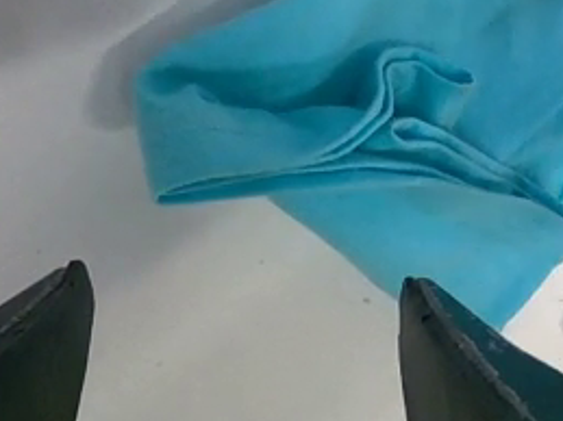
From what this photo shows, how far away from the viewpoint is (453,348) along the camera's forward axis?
0.361 feet

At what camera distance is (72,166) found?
0.668 ft

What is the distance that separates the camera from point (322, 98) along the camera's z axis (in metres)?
0.227

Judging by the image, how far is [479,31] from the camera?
0.259 meters

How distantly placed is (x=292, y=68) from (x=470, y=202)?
0.084 meters

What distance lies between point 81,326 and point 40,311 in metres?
0.024

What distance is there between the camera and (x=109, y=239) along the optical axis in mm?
219

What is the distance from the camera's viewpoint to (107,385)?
0.242m

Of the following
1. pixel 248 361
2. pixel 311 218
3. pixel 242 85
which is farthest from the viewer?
pixel 248 361

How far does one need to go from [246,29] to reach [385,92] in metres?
0.041

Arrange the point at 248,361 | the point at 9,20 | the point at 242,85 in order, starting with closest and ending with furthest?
the point at 9,20
the point at 242,85
the point at 248,361

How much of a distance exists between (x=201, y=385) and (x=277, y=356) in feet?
0.094

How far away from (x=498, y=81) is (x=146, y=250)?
125mm

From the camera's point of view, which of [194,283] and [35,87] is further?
[194,283]

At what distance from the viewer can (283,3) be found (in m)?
0.198

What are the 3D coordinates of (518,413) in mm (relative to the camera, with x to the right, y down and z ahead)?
(24, 21, 87)

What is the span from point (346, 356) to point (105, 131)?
0.138 meters

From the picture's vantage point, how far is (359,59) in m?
0.231

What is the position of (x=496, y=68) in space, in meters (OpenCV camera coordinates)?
(0.068, -0.045, 0.269)

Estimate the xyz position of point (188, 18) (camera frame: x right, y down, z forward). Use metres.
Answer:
(-0.022, -0.046, 0.203)

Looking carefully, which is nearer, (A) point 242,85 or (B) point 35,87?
(B) point 35,87

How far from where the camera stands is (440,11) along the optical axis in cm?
24.5
